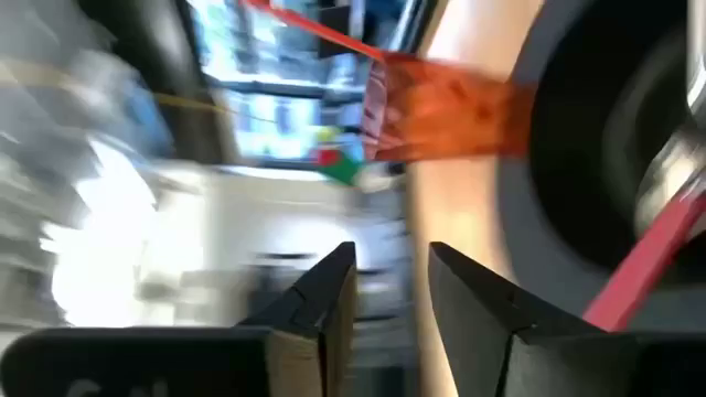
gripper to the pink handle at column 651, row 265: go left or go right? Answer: Hmm, right.
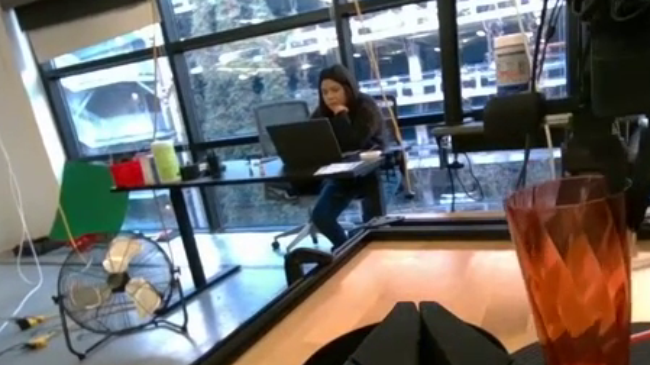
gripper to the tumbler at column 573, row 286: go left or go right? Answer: Hmm, right.
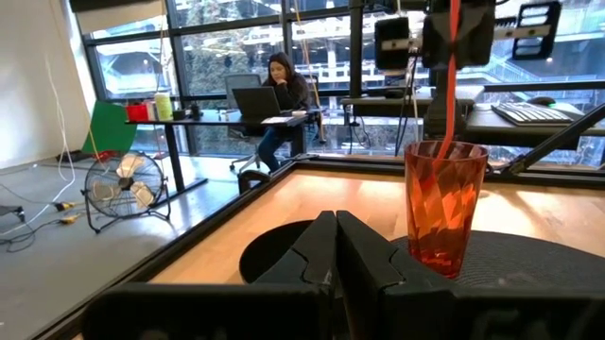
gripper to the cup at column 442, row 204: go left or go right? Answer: Hmm, right.
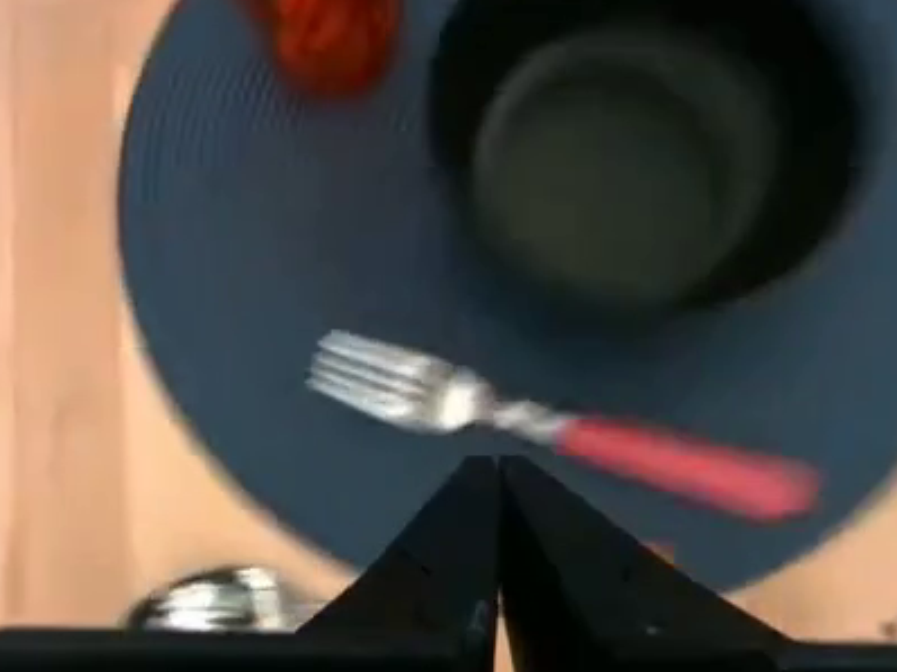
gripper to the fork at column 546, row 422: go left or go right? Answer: Hmm, right.
